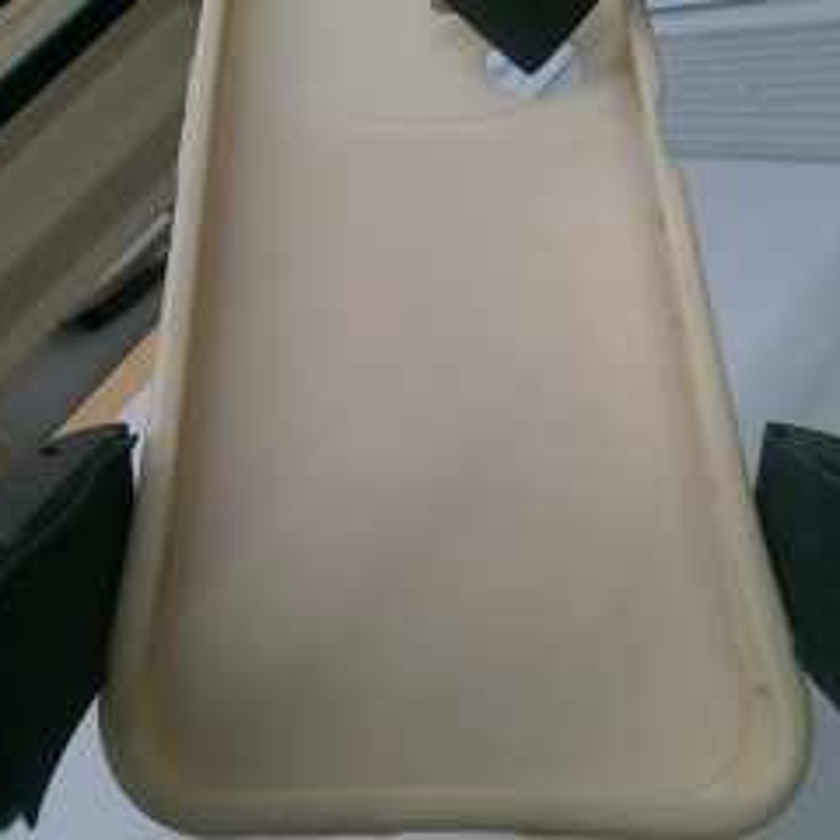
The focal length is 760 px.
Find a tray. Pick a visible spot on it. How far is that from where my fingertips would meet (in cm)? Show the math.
Where the fingertips would meet: pixel (426, 470), depth ≈ 11.4 cm
Tray: pixel (449, 635), depth ≈ 8.9 cm
Ahead = object depth - fingertip depth = 8.9 - 11.4 = -2.5 cm
Right of the fingertips ≈ 0.1 cm
Down from the fingertips ≈ 1.8 cm
Straight-line distance = √(ahead² + right² + down²) = √((-2.5)² + 0.1² + 1.8²) = 3.1 cm
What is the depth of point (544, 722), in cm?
8.5
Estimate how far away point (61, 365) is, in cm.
213.3
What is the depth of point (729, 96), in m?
0.355
